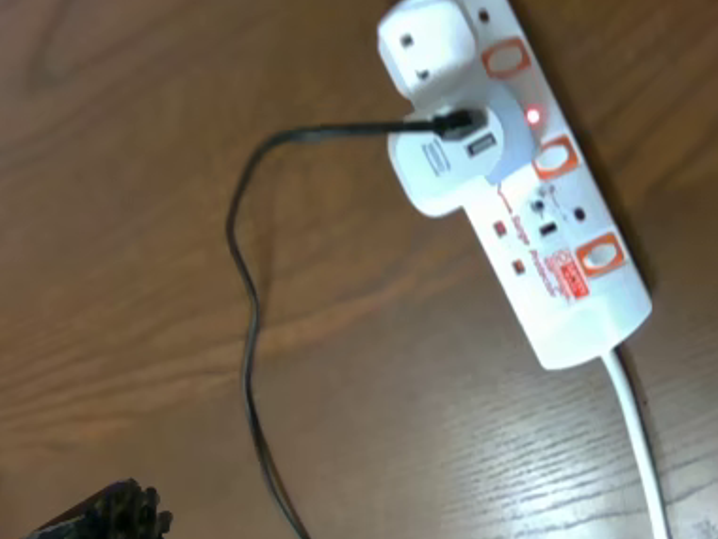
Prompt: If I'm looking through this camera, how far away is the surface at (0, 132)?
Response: 47.5 centimeters

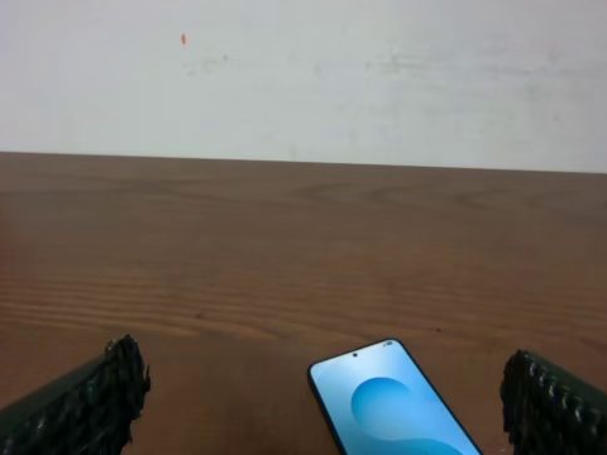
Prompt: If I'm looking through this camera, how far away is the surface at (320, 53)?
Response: 54.1 centimeters

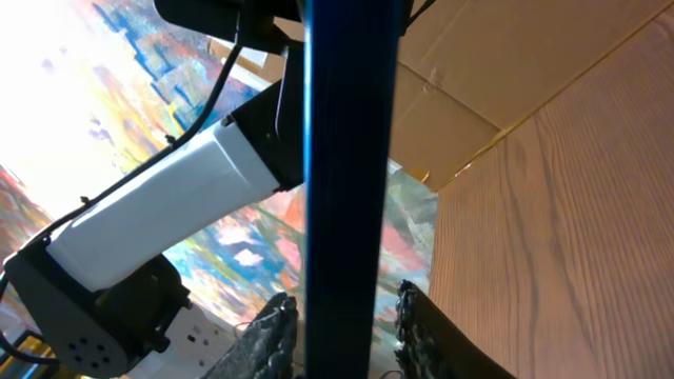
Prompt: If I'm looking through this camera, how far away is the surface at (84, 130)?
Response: 107.8 centimeters

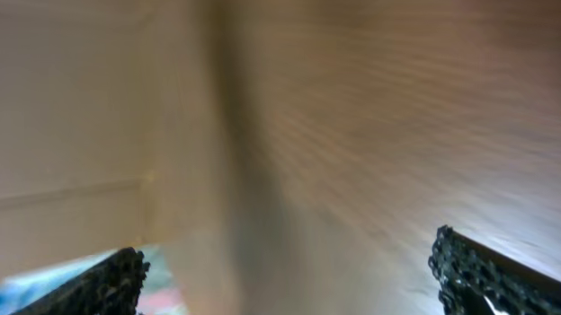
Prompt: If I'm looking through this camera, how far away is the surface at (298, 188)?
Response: 25.7 centimeters

